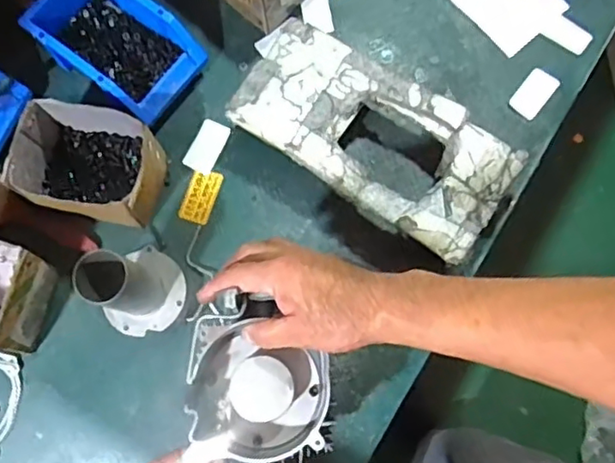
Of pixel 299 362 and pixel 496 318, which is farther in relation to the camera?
pixel 299 362

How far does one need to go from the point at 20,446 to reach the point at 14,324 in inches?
5.86

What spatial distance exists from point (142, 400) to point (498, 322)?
0.435 meters

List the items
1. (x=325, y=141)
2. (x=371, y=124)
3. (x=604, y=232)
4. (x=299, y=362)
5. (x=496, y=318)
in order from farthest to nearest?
(x=604, y=232), (x=371, y=124), (x=325, y=141), (x=299, y=362), (x=496, y=318)

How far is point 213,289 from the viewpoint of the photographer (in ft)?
1.633

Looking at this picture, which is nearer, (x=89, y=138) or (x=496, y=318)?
(x=496, y=318)

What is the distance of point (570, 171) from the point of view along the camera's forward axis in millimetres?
1491

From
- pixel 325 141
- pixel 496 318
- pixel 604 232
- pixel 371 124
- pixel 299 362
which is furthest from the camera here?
pixel 604 232

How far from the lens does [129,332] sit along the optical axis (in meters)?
0.677

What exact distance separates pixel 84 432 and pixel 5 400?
96 millimetres

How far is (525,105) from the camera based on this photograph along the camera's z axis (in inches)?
29.45

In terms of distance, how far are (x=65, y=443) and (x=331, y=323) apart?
396mm

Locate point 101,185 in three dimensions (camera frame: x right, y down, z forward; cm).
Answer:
(-24.4, -5.4, 72.4)

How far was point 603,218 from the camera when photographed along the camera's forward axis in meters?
1.474

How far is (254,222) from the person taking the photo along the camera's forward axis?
2.386ft

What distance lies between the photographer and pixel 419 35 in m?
0.775

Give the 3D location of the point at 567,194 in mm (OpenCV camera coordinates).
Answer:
(638, -91, 1495)

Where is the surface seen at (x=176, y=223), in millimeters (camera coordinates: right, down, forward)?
(-155, -9, 723)

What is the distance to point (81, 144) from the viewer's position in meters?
0.729

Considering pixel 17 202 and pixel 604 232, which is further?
pixel 604 232

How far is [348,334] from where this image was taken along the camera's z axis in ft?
1.467

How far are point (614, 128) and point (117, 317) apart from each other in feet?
4.256

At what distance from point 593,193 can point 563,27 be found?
2.691 feet
